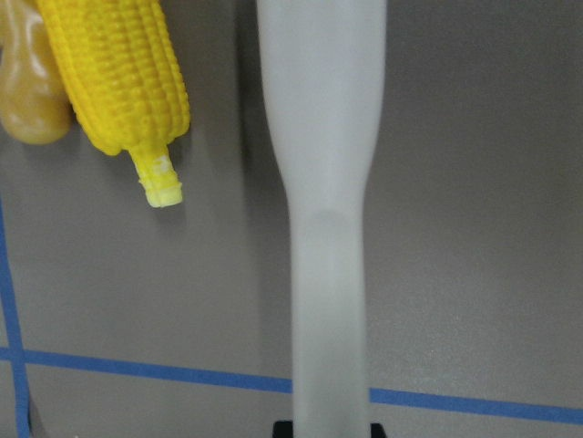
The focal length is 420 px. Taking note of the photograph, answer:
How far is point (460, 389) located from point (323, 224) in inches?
6.97

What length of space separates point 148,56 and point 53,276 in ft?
0.521

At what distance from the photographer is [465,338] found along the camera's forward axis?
238 millimetres

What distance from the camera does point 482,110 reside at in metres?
0.206

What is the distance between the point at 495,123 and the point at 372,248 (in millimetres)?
88

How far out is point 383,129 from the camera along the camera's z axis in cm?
21.4

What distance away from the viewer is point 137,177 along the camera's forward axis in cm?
23.7

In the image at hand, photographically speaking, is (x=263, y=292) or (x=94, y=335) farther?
(x=94, y=335)

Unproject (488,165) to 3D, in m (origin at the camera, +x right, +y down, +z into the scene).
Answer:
(0.099, -0.026, 0.212)

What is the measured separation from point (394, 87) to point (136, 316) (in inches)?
7.91

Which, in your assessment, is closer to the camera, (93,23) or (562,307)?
(93,23)

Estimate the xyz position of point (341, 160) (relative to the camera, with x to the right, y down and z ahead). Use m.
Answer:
(0.015, -0.017, 0.128)

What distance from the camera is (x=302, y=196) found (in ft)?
0.427

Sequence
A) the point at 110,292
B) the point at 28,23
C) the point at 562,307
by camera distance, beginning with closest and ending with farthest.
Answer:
the point at 28,23 → the point at 562,307 → the point at 110,292

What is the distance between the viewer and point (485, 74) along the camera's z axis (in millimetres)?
201

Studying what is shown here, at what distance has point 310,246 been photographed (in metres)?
0.130

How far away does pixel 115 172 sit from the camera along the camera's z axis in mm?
238

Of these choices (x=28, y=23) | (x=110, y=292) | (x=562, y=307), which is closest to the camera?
(x=28, y=23)

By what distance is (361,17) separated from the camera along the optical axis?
12.7 cm

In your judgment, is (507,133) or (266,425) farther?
(266,425)

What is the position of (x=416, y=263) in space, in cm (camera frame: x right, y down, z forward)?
(6.8, 2.5, 23.0)

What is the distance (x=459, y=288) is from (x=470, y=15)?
138 millimetres
